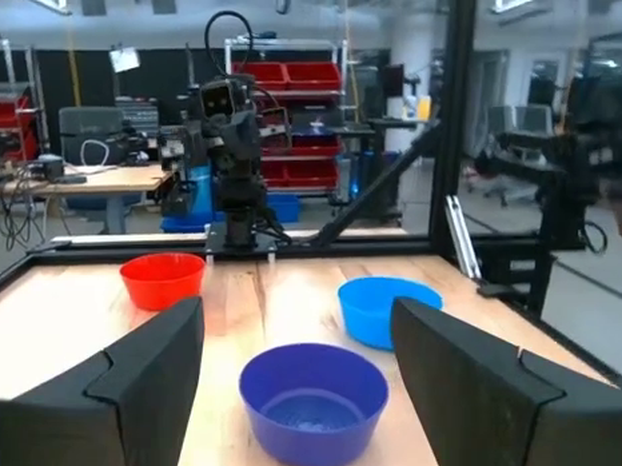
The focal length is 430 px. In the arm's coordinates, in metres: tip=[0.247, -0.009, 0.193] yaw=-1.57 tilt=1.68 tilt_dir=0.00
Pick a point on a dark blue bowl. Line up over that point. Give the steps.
Dark blue bowl: at (313, 386)
Spot straight below the gripper: below the picture
Offset right in the picture ~ 0.040 m
Offset up in the picture ~ 0.256 m
Picture right, in the arm's axes = (cos(yaw), sin(yaw)) = (cos(-1.57), sin(-1.57)) = (0.001, -1.000)
Picture up, in the arm's axes = (-sin(yaw), cos(yaw)) = (1.000, 0.001)
Move = offset right * picture right + offset up * picture up = 0.040 * (0.001, -1.000) + 0.256 * (1.000, 0.001) = (0.256, -0.040) m
Target = tip + move = (0.247, -0.009) + (0.256, -0.040) = (0.503, -0.049) m
Distance to move = sqrt(0.256**2 + (-0.040)**2) = 0.259 m
Lined up to begin with (within 0.02 m)? 0.259 >= 0.02, so no
